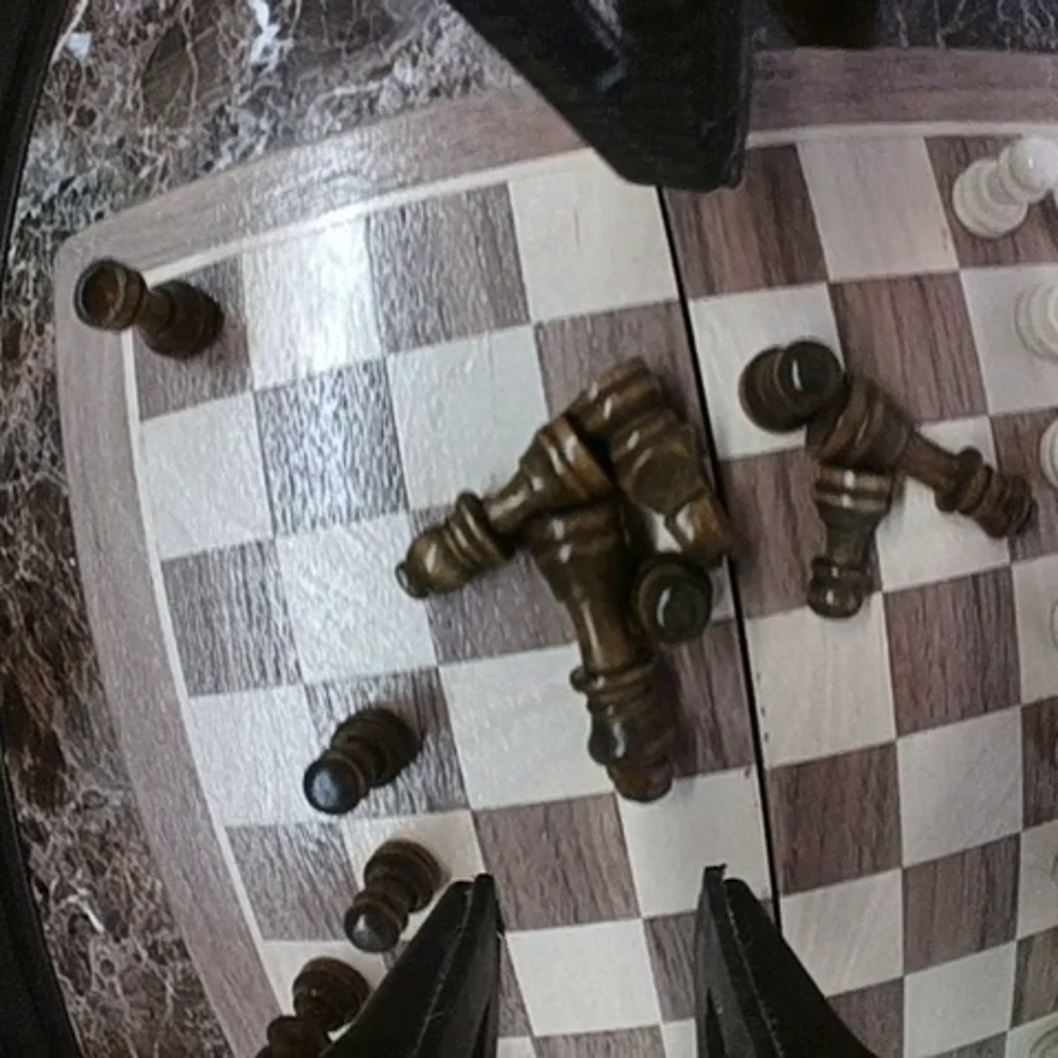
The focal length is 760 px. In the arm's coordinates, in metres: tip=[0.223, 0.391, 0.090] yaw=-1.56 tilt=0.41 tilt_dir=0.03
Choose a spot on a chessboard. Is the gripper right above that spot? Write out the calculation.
Chessboard: at (426, 276)
Spot straight below the gripper: (600, 786)
Error right in the picture ~ -0.034 m
Error up in the picture ~ 0.100 m
Picture right, in the arm's axes = (cos(yaw), sin(yaw)) = (cos(-1.56), sin(-1.56)) = (0.011, -1.000)
Picture up, in the arm's axes = (-sin(yaw), cos(yaw)) = (1.000, 0.011)
Move = error right * picture right + error up * picture up = -0.034 * (0.011, -1.000) + 0.100 * (1.000, 0.011) = (0.100, 0.035) m
Target = tip + move = (0.223, 0.391) + (0.100, 0.035) = (0.323, 0.426) m
Length of the move = sqrt(0.100**2 + 0.035**2) = 0.106 m
Lined up (within 0.02 m)? 0.106 >= 0.02, so no
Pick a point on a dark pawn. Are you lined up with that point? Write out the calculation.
Dark pawn: at (177, 318)
Spot straight below the gripper: (600, 786)
Error right in the picture ~ -0.084 m
Error up in the picture ~ 0.094 m
Picture right, in the arm's axes = (cos(yaw), sin(yaw)) = (cos(-1.56), sin(-1.56)) = (0.011, -1.000)
Picture up, in the arm's axes = (-sin(yaw), cos(yaw)) = (1.000, 0.011)
Move = error right * picture right + error up * picture up = -0.084 * (0.011, -1.000) + 0.094 * (1.000, 0.011) = (0.093, 0.085) m
Target = tip + move = (0.223, 0.391) + (0.093, 0.085) = (0.316, 0.476) m
Length of the move = sqrt(0.093**2 + 0.085**2) = 0.126 m
Lined up (within 0.02 m)? 0.126 >= 0.02, so no
